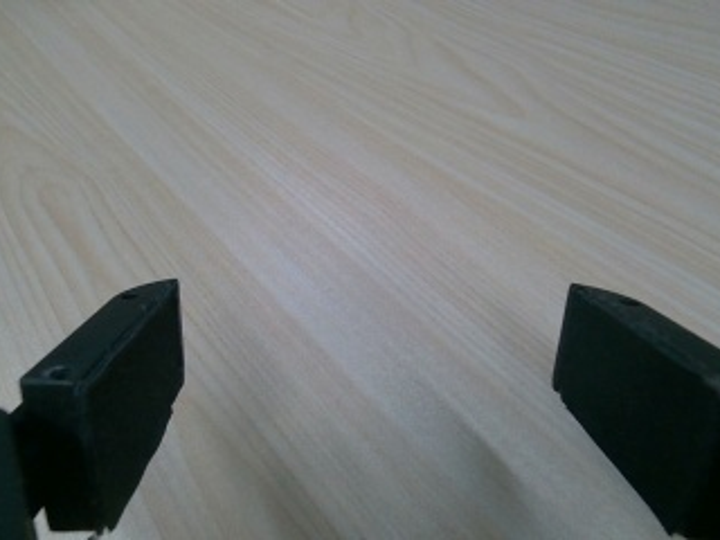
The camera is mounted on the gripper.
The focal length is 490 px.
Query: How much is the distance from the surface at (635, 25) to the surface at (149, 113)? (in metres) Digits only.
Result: 0.236
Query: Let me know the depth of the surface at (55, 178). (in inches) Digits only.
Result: 7.0
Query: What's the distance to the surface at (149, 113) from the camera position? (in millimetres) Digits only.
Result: 203
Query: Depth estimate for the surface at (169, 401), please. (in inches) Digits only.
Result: 3.5
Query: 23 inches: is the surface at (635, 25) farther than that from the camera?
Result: no
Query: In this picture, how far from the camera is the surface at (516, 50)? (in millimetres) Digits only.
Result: 235
